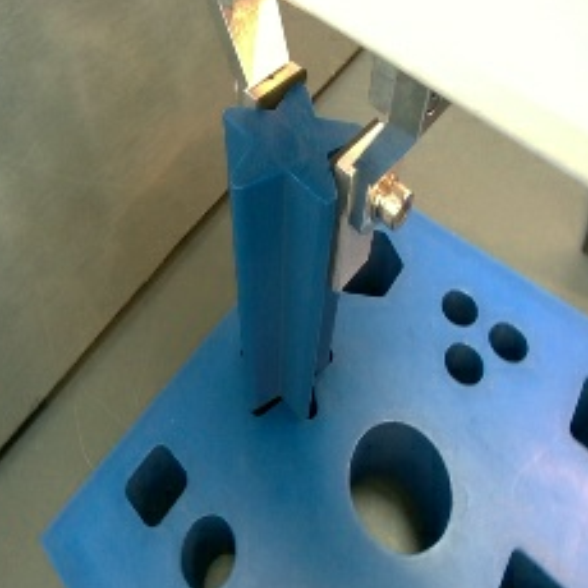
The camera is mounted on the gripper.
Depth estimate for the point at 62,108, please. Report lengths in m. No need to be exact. 0.26
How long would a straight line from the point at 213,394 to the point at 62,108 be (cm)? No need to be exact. 18
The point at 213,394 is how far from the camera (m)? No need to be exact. 0.20
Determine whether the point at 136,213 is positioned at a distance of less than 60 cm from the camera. Yes.
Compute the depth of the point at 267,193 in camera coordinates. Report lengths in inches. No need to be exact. 5
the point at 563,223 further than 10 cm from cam Yes.
